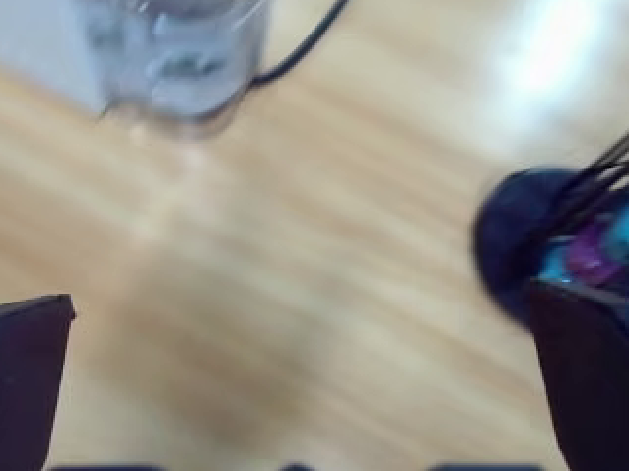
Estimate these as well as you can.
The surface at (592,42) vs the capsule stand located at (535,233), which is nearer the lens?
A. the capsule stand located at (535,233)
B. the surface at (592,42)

A. the capsule stand located at (535,233)

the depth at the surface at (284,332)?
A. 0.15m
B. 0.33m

B. 0.33m

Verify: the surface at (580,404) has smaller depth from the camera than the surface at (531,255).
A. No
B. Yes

B. Yes

